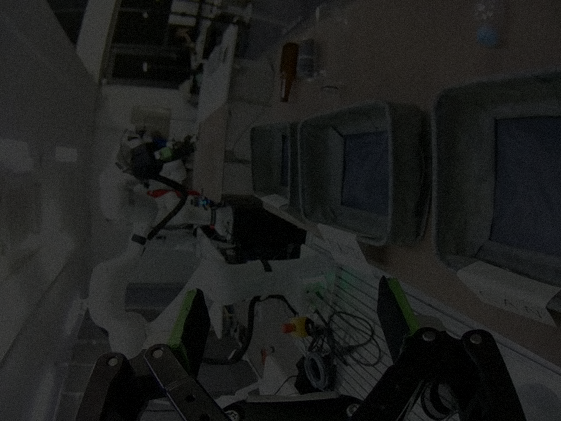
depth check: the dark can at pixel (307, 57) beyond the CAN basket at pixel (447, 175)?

Yep.

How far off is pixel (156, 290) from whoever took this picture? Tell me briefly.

519.5 cm from the camera.

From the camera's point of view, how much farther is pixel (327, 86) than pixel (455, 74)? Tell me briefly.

That's about 32.2 cm.

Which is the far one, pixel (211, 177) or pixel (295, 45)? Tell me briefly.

I think pixel (211, 177).

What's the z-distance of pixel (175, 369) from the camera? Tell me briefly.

9.0 cm from the camera.

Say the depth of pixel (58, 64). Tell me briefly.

273.4 cm or so.

